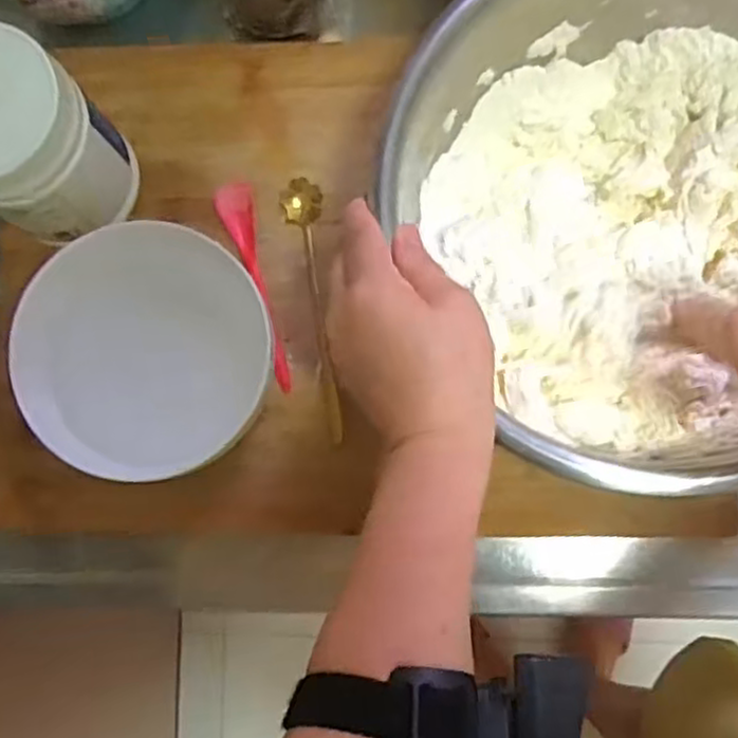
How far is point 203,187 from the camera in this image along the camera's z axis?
52.3 cm

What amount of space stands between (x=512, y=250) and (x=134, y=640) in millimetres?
841

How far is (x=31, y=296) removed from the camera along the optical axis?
44.4 centimetres

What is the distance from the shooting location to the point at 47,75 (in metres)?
0.413

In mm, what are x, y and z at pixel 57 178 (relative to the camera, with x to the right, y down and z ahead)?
(-171, -104, 432)

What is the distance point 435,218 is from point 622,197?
0.389ft

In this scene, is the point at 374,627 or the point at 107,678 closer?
the point at 374,627

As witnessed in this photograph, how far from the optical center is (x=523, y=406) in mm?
402

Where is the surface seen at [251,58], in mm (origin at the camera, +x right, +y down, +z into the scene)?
(-78, -206, 527)

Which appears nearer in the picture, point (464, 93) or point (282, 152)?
point (464, 93)

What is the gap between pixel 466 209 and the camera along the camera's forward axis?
1.524 feet

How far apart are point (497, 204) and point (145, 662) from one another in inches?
33.77

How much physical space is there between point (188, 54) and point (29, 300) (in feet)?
0.658

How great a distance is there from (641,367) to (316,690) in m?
0.259

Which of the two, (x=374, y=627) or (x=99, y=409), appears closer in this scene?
(x=374, y=627)

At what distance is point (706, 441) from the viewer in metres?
0.402

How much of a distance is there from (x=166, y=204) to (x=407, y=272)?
226 mm

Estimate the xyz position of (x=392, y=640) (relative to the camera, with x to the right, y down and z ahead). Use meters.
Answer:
(0.009, 0.104, 0.287)

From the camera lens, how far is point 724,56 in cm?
44.4

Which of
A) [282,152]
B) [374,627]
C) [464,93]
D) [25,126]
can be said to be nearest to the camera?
[374,627]

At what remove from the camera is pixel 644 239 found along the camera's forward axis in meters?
0.458

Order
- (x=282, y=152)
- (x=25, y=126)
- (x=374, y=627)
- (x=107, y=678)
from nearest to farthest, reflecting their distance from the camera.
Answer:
(x=374, y=627) < (x=25, y=126) < (x=282, y=152) < (x=107, y=678)

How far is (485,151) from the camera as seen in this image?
1.556 feet
